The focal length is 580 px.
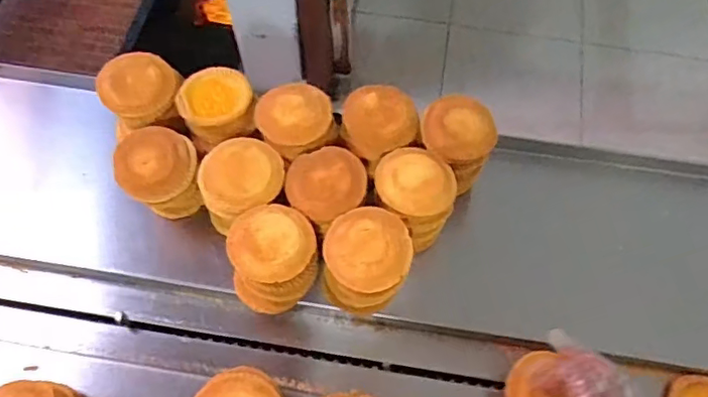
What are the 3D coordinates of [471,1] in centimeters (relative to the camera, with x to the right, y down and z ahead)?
(34.2, -57.4, 169.8)

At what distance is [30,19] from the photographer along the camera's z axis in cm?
230.2

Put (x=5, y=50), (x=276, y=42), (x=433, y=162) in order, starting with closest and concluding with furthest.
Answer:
(x=433, y=162), (x=276, y=42), (x=5, y=50)

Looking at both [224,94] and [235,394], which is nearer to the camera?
[235,394]

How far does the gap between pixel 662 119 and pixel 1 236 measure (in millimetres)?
1618

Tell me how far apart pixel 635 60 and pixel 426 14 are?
1.989 ft

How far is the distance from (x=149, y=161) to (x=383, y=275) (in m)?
0.232

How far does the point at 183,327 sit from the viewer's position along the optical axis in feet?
1.891

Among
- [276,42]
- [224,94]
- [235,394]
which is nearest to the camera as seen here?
[235,394]

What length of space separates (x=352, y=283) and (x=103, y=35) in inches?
93.31

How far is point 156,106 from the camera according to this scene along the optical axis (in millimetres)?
566

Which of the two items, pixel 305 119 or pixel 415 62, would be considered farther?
pixel 415 62

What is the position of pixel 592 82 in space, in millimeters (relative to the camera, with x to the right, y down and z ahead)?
(677, -331, 1655)

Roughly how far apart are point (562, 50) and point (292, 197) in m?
1.354

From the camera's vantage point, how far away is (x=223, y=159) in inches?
20.65

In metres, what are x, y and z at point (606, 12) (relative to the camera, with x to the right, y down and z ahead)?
(0.761, -0.560, 1.756)

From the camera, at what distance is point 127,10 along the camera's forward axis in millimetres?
2514

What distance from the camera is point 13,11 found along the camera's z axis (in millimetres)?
2268

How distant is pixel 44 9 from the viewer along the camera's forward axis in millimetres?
2327

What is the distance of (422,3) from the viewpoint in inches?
68.34

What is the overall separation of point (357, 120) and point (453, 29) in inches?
50.15

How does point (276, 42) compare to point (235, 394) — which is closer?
point (235, 394)

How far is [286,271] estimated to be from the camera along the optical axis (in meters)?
0.478
